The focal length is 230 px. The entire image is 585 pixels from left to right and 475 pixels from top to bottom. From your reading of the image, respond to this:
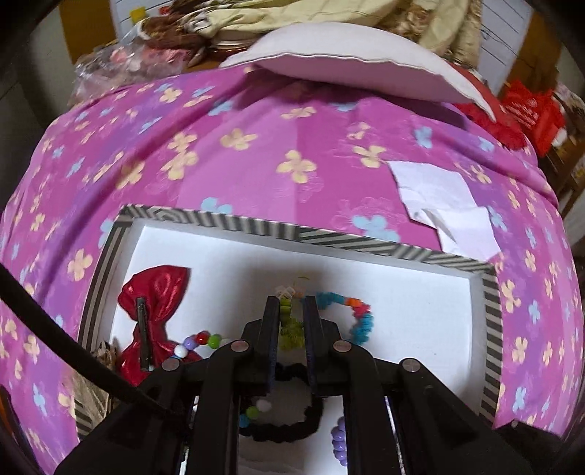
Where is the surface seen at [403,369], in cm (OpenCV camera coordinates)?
(3.8, 4.3, 6.3)

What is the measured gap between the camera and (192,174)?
0.200 meters

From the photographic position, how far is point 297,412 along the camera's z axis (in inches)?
4.85

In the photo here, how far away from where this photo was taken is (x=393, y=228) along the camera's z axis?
194 millimetres

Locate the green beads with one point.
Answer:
[286, 310]

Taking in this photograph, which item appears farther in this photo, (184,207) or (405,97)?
(405,97)

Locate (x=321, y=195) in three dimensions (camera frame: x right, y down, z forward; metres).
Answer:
(0.026, -0.046, 0.204)

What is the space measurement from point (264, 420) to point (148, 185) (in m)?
0.238

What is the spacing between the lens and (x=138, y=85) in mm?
336

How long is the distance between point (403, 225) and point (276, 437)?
206 millimetres

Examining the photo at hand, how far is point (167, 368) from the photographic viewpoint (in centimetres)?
6.3

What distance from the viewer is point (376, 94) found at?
27.6cm

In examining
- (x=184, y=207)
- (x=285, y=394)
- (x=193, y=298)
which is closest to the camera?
(x=285, y=394)

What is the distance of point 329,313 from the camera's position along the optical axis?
15.6 cm

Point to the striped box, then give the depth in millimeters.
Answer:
(373, 244), 148 millimeters

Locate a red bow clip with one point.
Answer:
(153, 314)

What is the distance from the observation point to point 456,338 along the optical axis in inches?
5.82

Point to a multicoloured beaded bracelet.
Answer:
(357, 318)

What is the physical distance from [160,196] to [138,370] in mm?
157

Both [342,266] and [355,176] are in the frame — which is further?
[355,176]

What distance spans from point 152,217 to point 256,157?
0.121m
